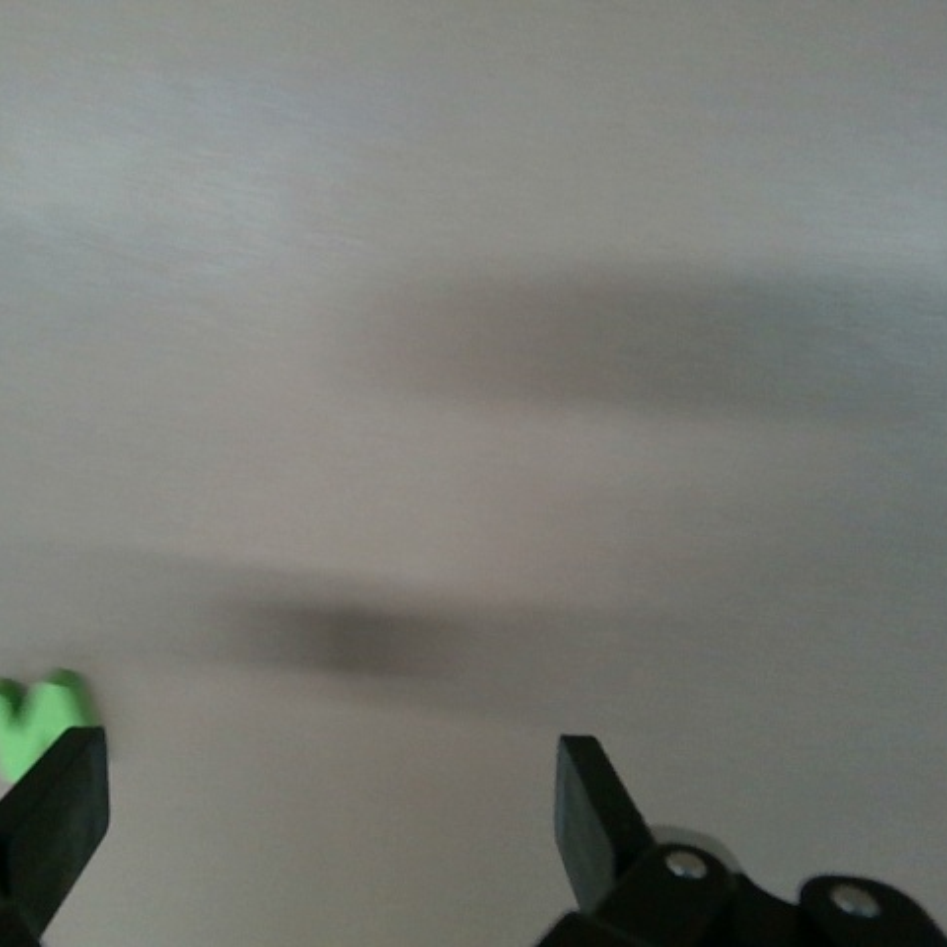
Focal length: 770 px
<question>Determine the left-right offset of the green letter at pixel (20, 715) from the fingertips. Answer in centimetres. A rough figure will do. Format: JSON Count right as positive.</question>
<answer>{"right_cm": -10}</answer>
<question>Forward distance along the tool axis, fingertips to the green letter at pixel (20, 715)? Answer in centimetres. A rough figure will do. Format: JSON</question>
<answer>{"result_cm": 7}</answer>
